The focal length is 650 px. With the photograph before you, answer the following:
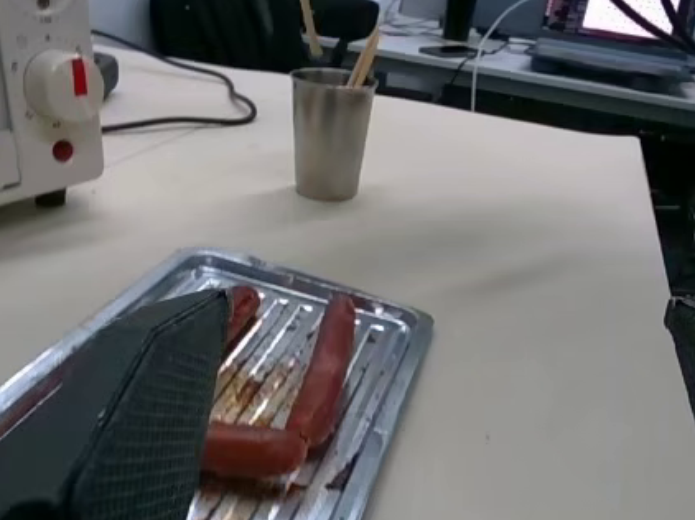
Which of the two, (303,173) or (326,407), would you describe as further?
(303,173)

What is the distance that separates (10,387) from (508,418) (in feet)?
0.64

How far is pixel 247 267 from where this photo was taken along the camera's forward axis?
1.154ft

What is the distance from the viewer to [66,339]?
0.928ft

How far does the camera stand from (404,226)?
450mm

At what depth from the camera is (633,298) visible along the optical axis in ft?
1.26

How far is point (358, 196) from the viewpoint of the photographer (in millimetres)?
490

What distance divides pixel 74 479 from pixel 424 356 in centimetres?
24.9

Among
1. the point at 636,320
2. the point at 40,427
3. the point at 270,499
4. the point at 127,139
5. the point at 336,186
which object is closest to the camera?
the point at 40,427

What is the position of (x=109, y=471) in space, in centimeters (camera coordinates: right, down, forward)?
(-2.2, 2.0, 6.3)

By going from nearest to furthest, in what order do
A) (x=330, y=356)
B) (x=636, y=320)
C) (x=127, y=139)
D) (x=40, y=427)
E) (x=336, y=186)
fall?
(x=40, y=427)
(x=330, y=356)
(x=636, y=320)
(x=336, y=186)
(x=127, y=139)

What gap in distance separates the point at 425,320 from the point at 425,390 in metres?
0.05

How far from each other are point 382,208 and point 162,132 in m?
0.22

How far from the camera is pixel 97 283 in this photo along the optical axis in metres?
0.34

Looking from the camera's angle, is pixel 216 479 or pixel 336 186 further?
pixel 336 186

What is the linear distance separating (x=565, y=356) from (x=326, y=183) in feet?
0.73

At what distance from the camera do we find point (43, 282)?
0.34 meters

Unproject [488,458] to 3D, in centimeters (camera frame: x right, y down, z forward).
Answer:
(5.4, 7.7, 24.5)

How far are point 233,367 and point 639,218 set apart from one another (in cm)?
38.6

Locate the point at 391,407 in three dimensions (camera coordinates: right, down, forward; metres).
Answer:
(0.018, 0.060, 0.261)

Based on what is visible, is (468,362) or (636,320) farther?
(636,320)

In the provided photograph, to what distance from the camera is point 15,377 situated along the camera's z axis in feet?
0.85

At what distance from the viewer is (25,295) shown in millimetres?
325
